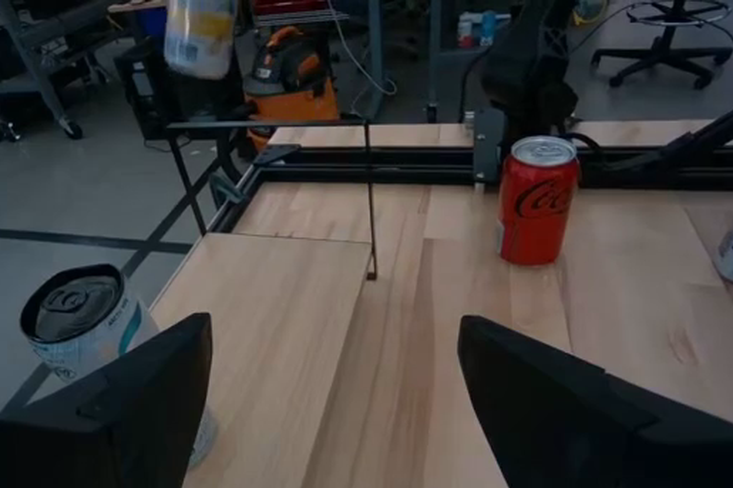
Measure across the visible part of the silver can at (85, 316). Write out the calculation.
Actual span ≈ 5.3 cm
Opposite edges: (33, 350), (128, 290)
Apparent span = √((128 − 33)² + (350 − 290)²) = 112 px
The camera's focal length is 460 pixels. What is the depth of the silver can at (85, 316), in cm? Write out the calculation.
Depth = focal length × actual span ÷ apparent span = 460 × 5.3 ÷ 112 = 21.8 cm
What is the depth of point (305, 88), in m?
2.351
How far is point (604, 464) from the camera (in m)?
0.065
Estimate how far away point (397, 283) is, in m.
0.495
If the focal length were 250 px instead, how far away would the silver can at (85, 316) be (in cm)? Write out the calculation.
Depth = focal length × actual span ÷ apparent span = 250 × 5.3 ÷ 112 = 11.8 cm
